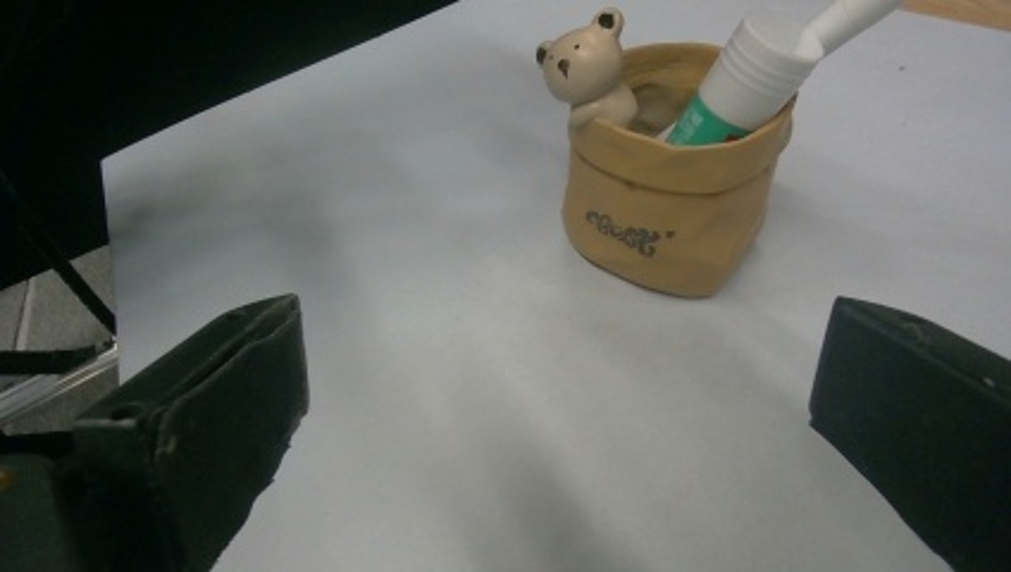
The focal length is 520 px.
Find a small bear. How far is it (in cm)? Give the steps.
Pixel: (580, 60)
Edge pixels: (544, 77), (620, 66)
Size in the image = sqrt((620 - 544)^2 + (77 - 66)^2) = 77 px
True size: about 2.5 cm
Depth = focal length * true size / size in the image = 520 * 2.5 / 77 = 16.9 cm
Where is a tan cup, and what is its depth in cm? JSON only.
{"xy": [664, 201], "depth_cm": 18.1}
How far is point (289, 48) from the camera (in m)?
0.941
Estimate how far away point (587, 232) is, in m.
0.221
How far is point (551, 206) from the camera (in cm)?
27.3
